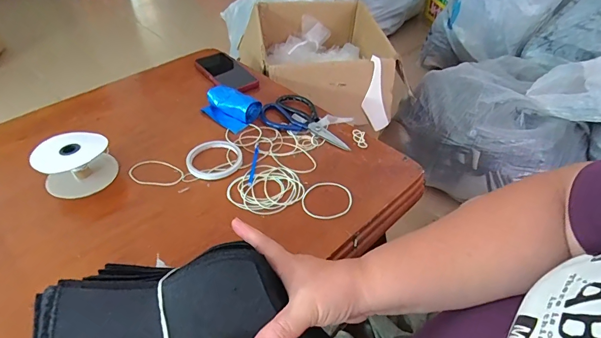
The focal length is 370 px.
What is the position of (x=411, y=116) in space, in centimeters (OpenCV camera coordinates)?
(32.4, -15.4, 107.3)

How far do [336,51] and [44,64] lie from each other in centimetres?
143.2

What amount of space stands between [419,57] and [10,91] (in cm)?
179.5

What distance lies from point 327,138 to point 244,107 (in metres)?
0.163

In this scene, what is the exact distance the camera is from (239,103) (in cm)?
68.8

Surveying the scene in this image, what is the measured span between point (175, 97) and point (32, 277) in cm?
41.8

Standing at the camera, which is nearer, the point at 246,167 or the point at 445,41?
the point at 246,167

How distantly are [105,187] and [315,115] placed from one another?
0.381 meters

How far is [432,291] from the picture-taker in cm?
31.6

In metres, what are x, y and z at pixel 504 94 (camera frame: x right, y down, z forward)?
(0.531, -0.194, 0.959)

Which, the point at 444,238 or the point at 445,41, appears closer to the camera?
the point at 444,238

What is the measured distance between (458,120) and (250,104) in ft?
1.837

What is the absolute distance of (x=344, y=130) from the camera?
68.4 cm

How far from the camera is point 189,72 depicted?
819mm

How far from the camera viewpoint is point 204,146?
2.090 ft

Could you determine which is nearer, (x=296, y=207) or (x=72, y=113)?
(x=296, y=207)

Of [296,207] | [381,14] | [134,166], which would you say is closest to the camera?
[296,207]

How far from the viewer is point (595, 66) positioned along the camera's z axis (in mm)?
832

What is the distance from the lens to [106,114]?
707 mm

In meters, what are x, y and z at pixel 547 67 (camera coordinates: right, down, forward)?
(0.864, -0.356, 1.292)

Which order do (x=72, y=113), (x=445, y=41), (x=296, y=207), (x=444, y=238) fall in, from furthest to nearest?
(x=445, y=41), (x=72, y=113), (x=296, y=207), (x=444, y=238)

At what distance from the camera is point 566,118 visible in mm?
916

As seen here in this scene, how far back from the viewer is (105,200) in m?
0.552
